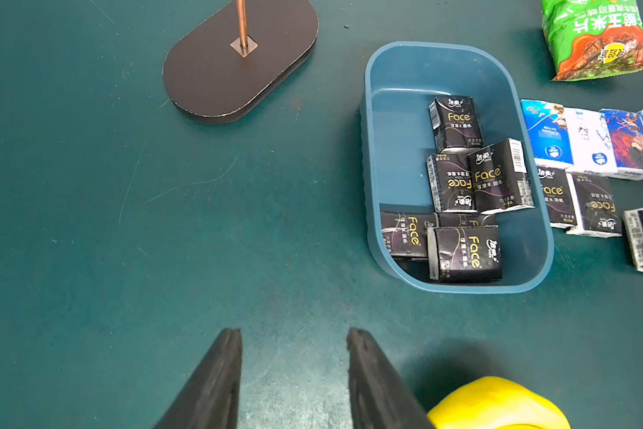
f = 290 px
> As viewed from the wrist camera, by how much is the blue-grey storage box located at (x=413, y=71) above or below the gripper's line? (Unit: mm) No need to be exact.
Up 45 mm
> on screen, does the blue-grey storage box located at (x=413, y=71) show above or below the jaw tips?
Above
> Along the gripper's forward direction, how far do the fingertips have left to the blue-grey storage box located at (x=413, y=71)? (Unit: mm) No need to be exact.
302 mm
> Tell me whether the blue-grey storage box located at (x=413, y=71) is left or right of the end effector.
Right
